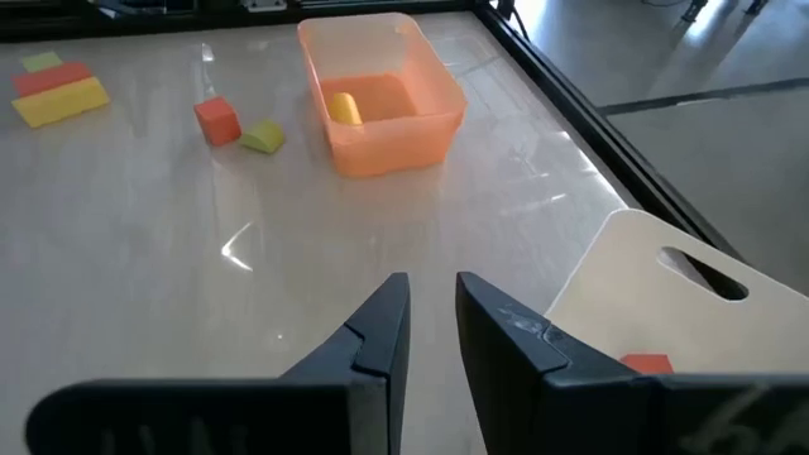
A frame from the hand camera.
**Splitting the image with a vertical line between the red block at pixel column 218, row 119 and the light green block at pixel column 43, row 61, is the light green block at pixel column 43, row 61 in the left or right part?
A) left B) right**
A

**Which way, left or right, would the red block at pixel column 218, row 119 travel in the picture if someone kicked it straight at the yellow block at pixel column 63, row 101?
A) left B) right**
A

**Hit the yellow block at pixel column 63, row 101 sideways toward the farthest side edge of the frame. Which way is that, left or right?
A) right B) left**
A

